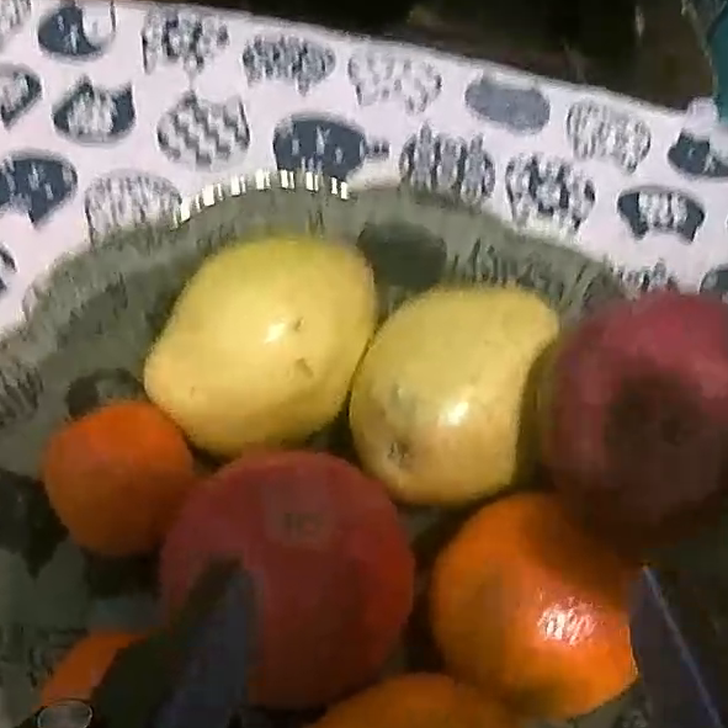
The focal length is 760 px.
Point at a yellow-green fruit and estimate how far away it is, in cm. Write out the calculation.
Position in the image: (261, 340)
Edges: (214, 455), (305, 236)
Span in the image = sqrt((305 - 214)^2 + (455 - 236)^2) = 237 px
Physical span: about 7.2 cm
Depth = focal length * physical span / span in the image = 760 * 7.2 / 237 = 23.1 cm
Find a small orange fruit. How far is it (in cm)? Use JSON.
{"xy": [118, 474], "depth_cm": 19.8}
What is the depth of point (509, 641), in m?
0.182
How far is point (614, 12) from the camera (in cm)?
65.1
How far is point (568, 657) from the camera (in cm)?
18.1
